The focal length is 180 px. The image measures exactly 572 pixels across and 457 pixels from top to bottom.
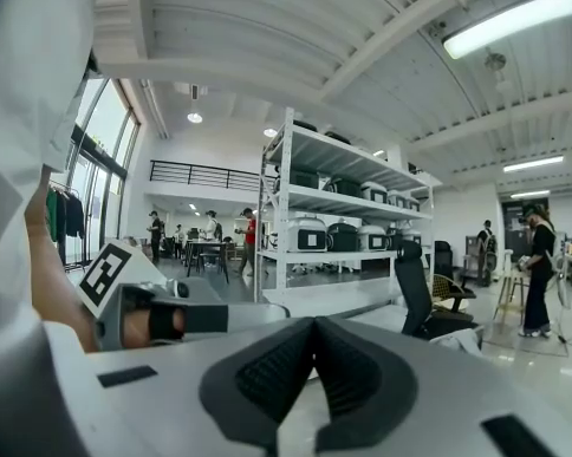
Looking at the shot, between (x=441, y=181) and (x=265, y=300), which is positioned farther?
(x=441, y=181)

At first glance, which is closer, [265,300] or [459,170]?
[265,300]

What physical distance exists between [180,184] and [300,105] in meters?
5.97

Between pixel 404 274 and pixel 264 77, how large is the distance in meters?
2.31

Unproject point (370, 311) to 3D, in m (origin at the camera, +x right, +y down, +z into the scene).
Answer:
(1.057, 1.083, 2.007)

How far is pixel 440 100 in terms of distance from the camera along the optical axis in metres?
1.43

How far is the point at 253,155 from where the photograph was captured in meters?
6.70

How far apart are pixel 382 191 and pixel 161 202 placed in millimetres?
7808

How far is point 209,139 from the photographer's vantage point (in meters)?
6.34

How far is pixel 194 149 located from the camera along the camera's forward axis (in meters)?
6.26

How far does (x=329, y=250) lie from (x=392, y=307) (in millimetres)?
1530

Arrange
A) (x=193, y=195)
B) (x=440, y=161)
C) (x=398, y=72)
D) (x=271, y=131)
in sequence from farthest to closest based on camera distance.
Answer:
1. (x=193, y=195)
2. (x=271, y=131)
3. (x=440, y=161)
4. (x=398, y=72)

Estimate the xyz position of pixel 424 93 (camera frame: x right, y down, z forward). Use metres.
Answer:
(1.609, -1.662, 1.431)

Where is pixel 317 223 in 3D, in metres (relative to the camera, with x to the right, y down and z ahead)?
(0.234, -0.035, 1.319)

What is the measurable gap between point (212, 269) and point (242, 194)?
337.8cm

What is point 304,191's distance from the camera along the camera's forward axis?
110.9cm

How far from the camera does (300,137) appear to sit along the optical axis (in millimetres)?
1192

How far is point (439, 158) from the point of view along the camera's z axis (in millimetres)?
2743

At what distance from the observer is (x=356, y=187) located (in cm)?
143.8

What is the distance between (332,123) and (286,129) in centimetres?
143.1

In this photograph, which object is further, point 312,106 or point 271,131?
point 271,131

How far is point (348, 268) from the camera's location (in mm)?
4687

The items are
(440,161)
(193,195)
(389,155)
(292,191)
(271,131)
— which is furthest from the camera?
(193,195)
